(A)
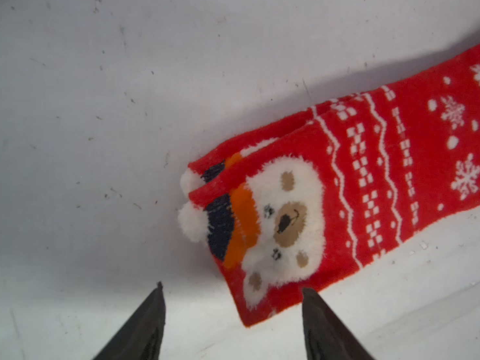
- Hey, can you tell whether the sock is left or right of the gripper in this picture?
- right
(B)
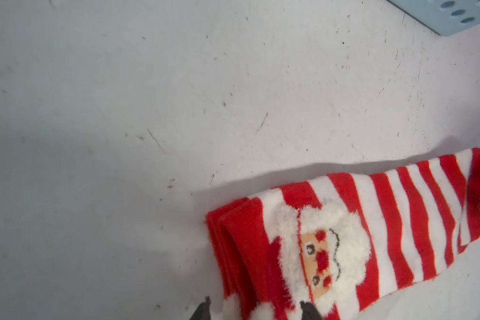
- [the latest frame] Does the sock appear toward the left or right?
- right
